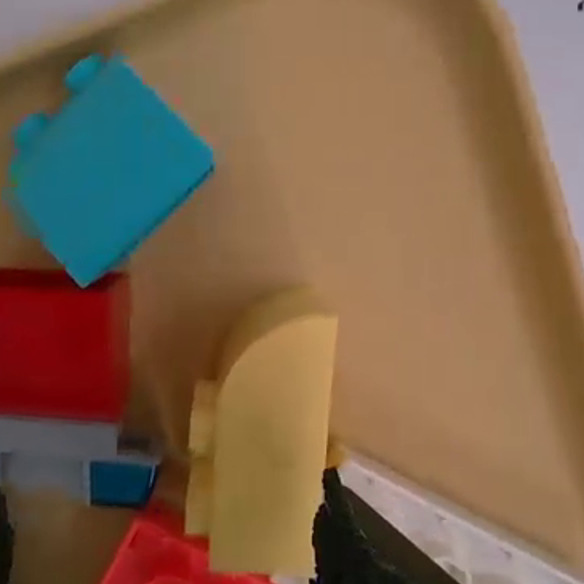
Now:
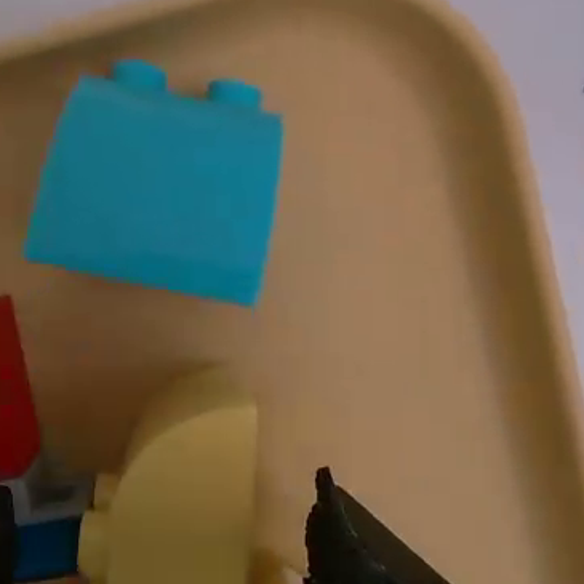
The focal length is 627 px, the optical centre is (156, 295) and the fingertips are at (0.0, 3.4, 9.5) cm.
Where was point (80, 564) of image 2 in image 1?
[192, 446]
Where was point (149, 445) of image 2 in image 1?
[241, 356]
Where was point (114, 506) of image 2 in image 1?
[218, 404]
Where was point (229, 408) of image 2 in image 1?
[308, 317]
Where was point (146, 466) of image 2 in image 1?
[240, 372]
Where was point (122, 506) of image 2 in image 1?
[223, 404]
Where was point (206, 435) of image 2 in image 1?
[288, 342]
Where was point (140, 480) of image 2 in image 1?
[236, 384]
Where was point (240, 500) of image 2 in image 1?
[321, 397]
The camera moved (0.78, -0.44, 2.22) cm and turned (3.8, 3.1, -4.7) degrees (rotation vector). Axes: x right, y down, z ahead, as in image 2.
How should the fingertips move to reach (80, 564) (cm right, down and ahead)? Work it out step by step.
In image 1: (192, 446)
Lens distortion: small
Corrected for the turn = (192, 446) rotated by (-3.8, -3.1, 4.7) degrees = (144, 492)
Shift in y = 492 - 564 = -72 px
Pixels from centre = 492 - 295 = 197 px
Depth = (focal length * move down - pixels from centre * move ahead) / shift = (627 * (-0.44) - 197 * 2.22) / (-72) = (-275.88 - 437.34) / (-72) = -713.22 / (-72) = 9.9 cm
Right of the camera = (x - centre x) * depth / focal length = (80 - 156) * 9.9 / 627 = -1.2 cm
Down from the camera = (y - centre y) * depth / focal length = (564 - 295) * 9.9 / 627 = 4.2 cm
Offset = (right, down, depth) - fingertips = (-1.2, 4.2, 9.9) - (0.0, 3.4, 9.5) = (-1.2, 0.8, 0.4) cm
Is that point where the fingertips would close? yes
